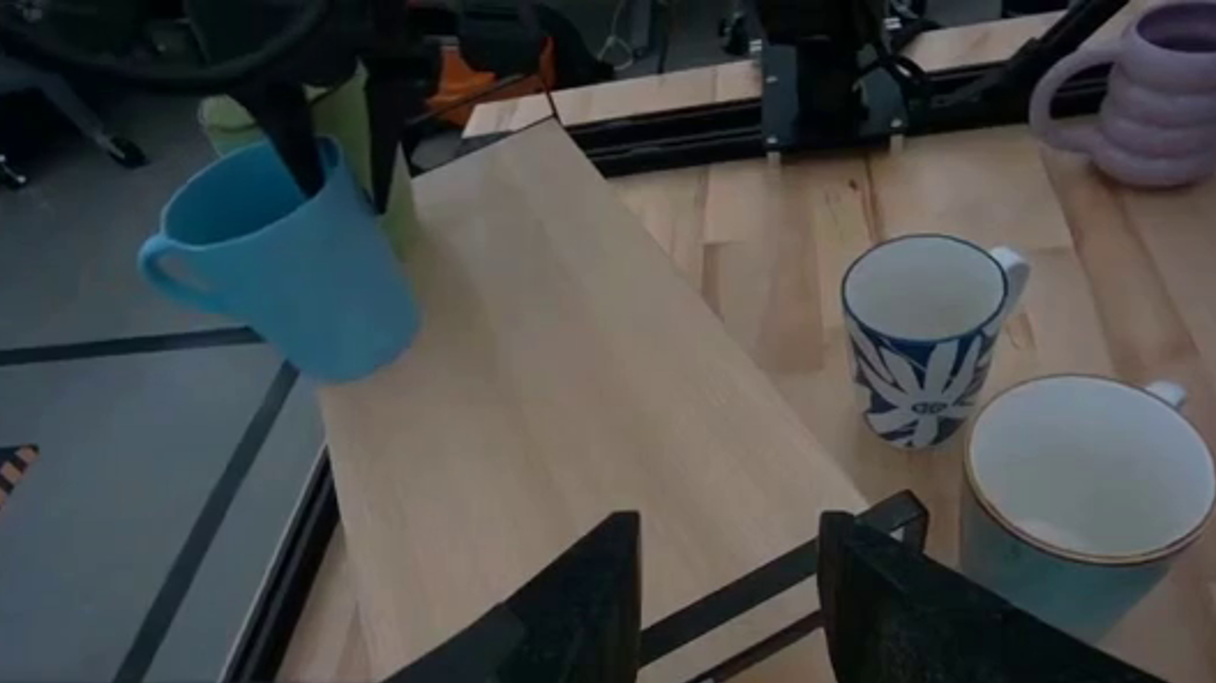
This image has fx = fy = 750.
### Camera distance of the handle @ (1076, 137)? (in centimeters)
Roughly 57.3 cm

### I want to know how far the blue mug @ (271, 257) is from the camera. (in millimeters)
Roughly 317 mm

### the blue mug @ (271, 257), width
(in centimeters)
Roughly 8.5 cm

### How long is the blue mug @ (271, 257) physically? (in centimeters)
Roughly 12.2 cm

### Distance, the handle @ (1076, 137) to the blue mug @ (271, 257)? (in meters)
Roughly 0.567 m

